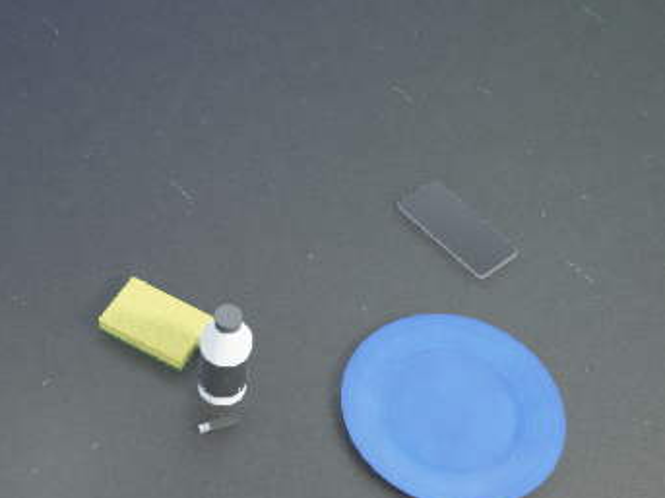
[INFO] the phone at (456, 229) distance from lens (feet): 4.8
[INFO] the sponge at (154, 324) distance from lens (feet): 4.2
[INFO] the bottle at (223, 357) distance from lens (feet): 3.9
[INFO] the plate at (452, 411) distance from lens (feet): 4.2
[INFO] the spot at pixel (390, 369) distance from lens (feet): 4.3
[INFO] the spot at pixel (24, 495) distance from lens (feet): 3.8
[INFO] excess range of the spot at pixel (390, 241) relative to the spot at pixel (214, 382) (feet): 0.7
